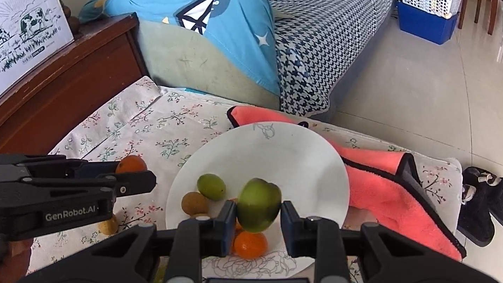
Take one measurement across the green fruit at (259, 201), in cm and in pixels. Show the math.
True size ≈ 2.8 cm
Endpoints: (247, 231), (267, 182)
Size in pixels = √((267 - 247)² + (231 - 182)²) = 53 px
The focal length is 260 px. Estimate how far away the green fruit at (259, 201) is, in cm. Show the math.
Distance = focal length × true size / size in pixels = 260 × 2.8 / 53 = 13.7 cm
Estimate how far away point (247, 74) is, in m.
0.409
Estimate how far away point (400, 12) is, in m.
1.307
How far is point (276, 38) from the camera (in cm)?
43.8
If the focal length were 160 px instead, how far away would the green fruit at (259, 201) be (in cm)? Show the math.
Distance = focal length × true size / size in pixels = 160 × 2.8 / 53 = 8.5 cm
